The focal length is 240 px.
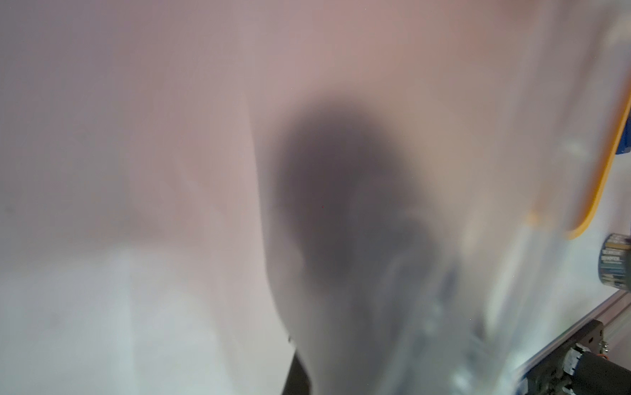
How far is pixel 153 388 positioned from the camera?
0.485ft

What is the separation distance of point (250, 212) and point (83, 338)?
0.361 feet

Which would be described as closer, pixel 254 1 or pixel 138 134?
pixel 138 134

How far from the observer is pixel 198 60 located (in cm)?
14.4

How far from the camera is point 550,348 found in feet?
1.16

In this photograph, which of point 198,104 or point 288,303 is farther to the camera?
point 288,303

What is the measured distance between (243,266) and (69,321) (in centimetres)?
9.3

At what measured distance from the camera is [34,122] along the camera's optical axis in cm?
11.7

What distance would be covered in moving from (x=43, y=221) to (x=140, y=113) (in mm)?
70

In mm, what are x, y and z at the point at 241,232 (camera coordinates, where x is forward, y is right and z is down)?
(162, -51, 22)

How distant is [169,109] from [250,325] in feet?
0.47

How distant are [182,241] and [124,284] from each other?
37 mm

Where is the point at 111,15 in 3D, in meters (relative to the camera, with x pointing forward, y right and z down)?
(0.126, -0.109, -0.091)

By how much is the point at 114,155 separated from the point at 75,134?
19mm

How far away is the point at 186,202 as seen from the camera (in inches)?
5.79

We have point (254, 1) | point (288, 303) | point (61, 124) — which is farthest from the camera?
point (288, 303)

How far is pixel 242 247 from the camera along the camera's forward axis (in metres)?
0.16

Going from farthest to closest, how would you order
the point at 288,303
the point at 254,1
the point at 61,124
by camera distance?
the point at 288,303 → the point at 254,1 → the point at 61,124

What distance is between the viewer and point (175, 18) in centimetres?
13.8

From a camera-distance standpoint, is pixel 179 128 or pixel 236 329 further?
pixel 236 329

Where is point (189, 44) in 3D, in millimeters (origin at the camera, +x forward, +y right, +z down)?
(142, -76, -85)

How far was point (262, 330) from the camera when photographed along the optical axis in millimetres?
174

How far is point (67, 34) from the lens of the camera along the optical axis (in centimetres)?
11.9
